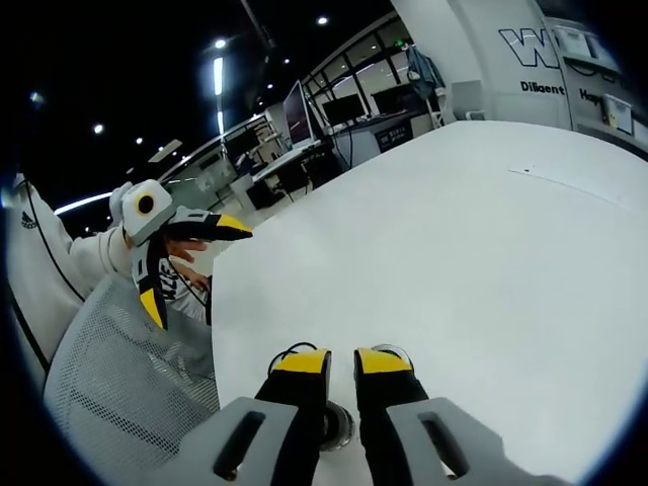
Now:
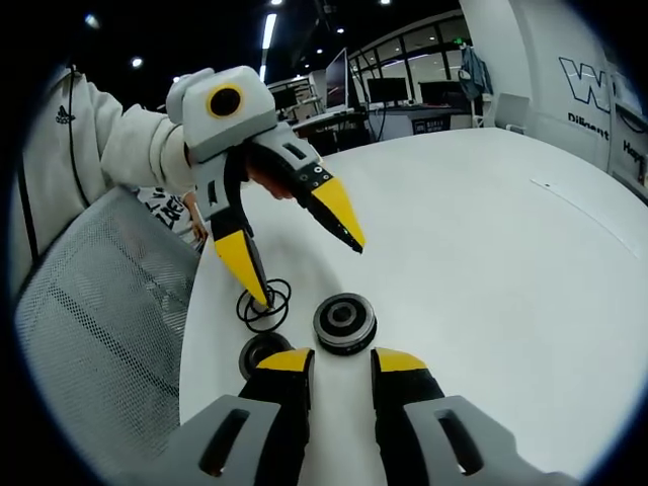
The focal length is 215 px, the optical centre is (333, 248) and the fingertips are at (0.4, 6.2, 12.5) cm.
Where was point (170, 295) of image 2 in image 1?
[186, 369]
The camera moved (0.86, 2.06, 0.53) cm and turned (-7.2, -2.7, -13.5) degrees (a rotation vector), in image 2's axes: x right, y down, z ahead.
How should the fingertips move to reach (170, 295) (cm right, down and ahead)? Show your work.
In image 1: (186, 369)
Lens distortion: too large to triangulate
Depth by eye ≈ 21.6 cm
Right of the camera ≈ -21.2 cm
Down from the camera ≈ 6.0 cm
From the fingertips = (right, down, depth) − fingertips = (-21.2, 6.0, 21.6) − (0.4, 6.2, 12.5) = (-21.6, -0.2, 9.1) cm
Between the fingers? no
